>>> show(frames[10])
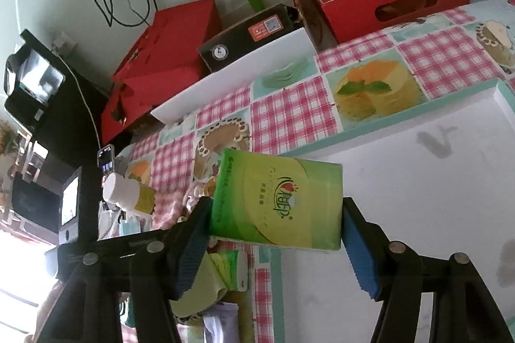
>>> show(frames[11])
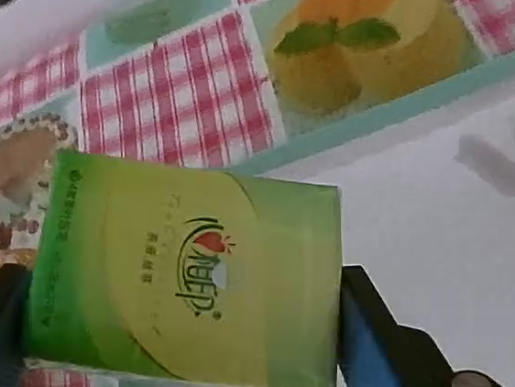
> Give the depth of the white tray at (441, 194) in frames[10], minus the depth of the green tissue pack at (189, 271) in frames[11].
71 millimeters.
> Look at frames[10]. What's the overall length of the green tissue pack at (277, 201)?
About 61 millimeters.
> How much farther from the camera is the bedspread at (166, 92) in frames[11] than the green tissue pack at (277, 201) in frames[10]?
243 millimeters.
